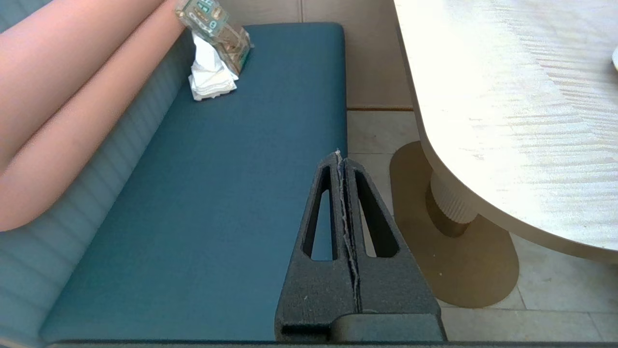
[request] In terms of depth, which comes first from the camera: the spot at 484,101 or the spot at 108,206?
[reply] The spot at 484,101.
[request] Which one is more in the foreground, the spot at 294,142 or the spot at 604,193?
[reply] The spot at 604,193.
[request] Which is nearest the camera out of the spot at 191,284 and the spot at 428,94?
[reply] The spot at 428,94.
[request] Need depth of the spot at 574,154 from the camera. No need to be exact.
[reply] Around 343 mm.
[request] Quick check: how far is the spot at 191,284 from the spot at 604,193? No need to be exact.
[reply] Around 594 mm.
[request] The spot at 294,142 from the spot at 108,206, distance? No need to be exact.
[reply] Around 448 mm.
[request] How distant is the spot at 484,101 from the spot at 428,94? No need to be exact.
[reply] Around 70 mm.
